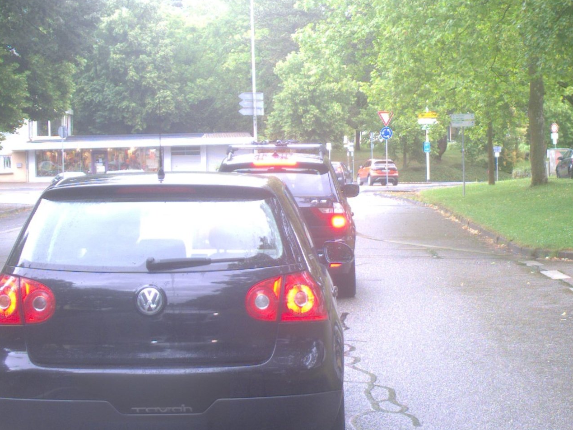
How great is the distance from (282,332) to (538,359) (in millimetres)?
5897

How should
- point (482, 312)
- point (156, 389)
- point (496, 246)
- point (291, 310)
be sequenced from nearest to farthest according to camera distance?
point (156, 389) → point (291, 310) → point (482, 312) → point (496, 246)

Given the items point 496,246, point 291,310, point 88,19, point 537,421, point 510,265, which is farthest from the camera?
point 88,19

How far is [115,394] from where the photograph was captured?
21.5 feet

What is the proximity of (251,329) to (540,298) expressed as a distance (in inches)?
431

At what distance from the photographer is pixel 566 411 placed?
31.7 ft

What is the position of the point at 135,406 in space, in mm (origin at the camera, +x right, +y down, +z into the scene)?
(-635, 800, 6531)

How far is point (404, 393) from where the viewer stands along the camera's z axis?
1032cm

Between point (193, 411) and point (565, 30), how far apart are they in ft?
66.1

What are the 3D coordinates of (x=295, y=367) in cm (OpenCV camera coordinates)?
(4, 65, 663)

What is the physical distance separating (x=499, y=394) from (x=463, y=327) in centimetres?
401

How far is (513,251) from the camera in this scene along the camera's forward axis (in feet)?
88.3

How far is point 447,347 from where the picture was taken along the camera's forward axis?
13.0m

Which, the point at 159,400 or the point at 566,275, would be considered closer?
the point at 159,400

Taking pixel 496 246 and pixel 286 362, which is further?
pixel 496 246

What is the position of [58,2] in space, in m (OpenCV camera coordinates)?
(-4.47, -4.13, 30.42)

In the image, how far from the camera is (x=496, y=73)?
5458 centimetres

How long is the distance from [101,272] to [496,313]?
372 inches

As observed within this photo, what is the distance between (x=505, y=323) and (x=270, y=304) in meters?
8.55

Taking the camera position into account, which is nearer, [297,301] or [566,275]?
[297,301]

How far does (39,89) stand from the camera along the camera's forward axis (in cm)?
6242

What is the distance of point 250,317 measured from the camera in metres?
6.44

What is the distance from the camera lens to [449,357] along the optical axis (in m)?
12.3
